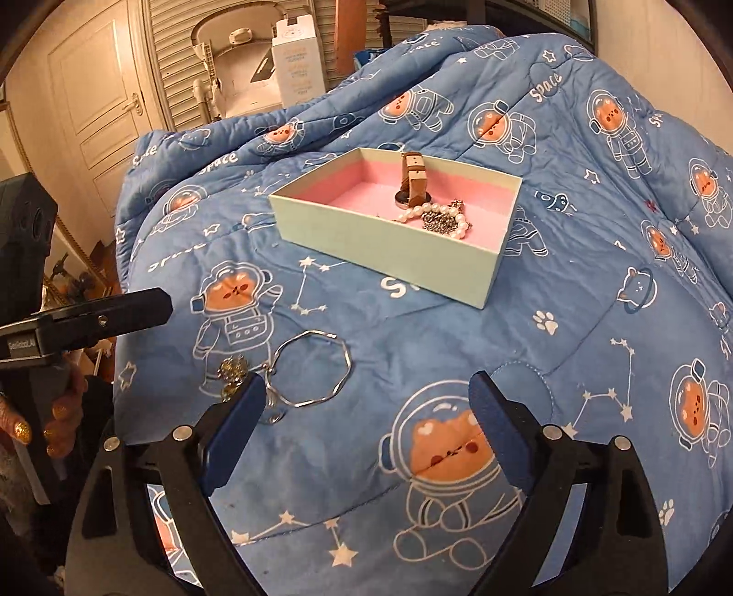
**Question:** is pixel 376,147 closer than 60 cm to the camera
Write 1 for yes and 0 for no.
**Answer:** 1

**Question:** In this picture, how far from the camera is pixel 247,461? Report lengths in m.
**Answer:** 0.125 m

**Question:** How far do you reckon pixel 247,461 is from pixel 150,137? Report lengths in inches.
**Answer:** 21.3 in

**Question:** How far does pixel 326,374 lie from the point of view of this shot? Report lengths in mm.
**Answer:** 164 mm

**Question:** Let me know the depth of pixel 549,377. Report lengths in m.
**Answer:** 0.149 m

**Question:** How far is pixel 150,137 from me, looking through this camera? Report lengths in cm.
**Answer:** 33.6 cm

